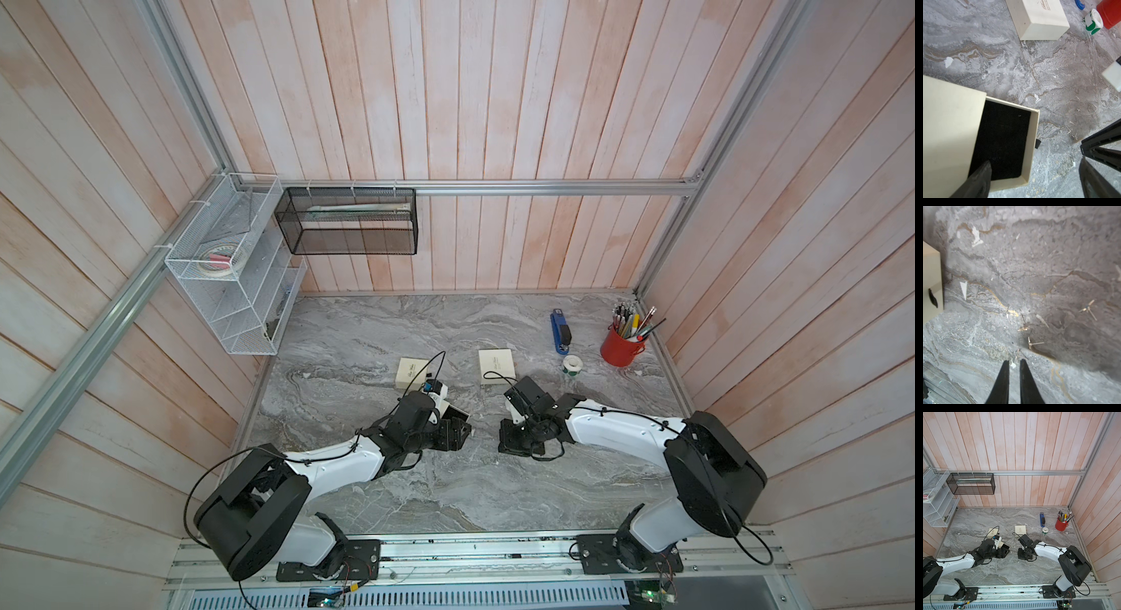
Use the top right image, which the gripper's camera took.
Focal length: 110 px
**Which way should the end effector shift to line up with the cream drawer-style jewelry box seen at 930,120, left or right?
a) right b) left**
b) left

